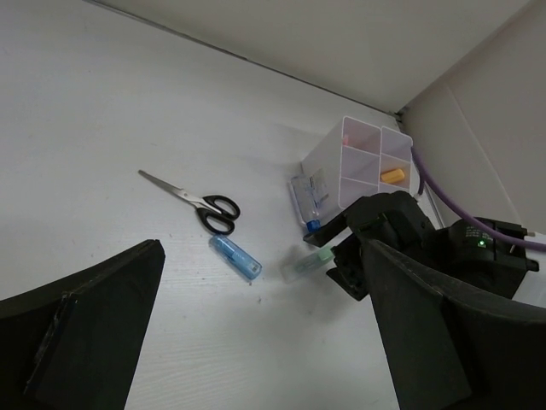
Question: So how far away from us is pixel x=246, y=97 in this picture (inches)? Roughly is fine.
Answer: ~26 in.

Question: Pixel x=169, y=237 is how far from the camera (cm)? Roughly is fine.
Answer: ~45 cm.

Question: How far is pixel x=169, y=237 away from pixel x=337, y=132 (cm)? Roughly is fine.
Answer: ~32 cm.

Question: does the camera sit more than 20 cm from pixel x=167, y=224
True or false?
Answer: True.

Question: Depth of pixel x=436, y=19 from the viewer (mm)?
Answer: ~723 mm.

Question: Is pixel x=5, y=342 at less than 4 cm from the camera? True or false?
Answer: False.

